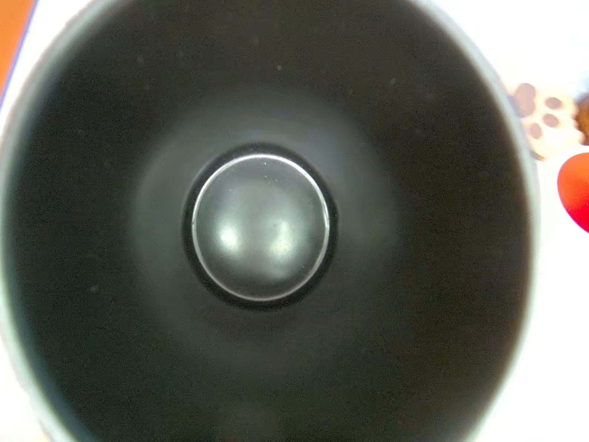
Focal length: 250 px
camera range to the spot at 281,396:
6.8 cm
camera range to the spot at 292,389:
12.7 cm
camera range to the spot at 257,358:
8.2 cm
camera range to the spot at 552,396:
28.3 cm
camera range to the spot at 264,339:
15.2 cm
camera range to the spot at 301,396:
12.2 cm
